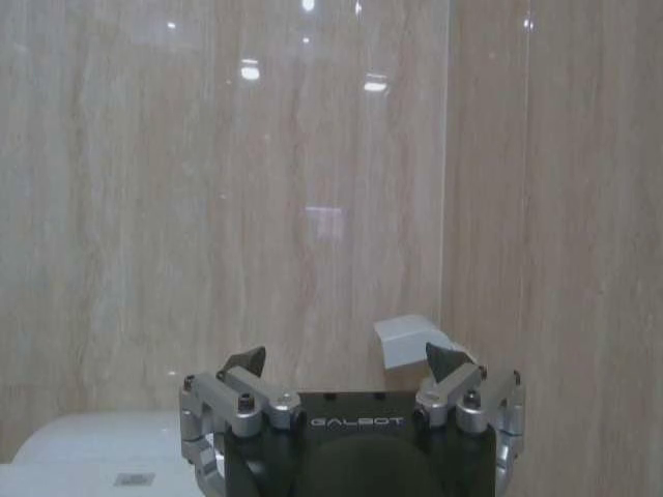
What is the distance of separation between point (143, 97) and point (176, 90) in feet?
0.199

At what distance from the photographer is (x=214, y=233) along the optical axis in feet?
2.019

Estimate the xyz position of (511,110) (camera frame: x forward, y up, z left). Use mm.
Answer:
(436, 137, -234)

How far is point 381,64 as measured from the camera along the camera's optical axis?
2.115 ft

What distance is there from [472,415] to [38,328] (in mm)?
724

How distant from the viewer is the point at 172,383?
0.592 m

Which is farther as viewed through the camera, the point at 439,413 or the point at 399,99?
the point at 399,99

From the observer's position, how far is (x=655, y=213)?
247mm

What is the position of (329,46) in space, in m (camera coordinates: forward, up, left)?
(0.640, 0.293, 0.007)

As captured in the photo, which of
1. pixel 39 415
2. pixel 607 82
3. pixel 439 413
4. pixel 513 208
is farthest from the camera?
pixel 39 415

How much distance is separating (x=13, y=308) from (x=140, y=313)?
0.207 metres

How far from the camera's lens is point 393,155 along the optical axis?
0.637 meters

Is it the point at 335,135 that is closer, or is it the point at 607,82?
the point at 607,82

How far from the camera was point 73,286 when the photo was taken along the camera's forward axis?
583mm

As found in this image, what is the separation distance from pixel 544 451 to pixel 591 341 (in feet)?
0.379

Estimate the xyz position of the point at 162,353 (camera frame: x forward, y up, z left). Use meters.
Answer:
(0.592, -0.141, 0.308)

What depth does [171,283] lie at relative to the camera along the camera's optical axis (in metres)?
0.603

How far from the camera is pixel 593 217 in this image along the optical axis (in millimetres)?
301

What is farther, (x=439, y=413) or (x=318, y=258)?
(x=318, y=258)

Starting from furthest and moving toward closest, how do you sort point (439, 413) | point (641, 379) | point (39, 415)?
point (39, 415) > point (641, 379) > point (439, 413)

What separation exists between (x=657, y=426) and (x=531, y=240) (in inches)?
7.14

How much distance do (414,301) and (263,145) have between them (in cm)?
35.8

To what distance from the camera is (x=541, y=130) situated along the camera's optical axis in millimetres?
376
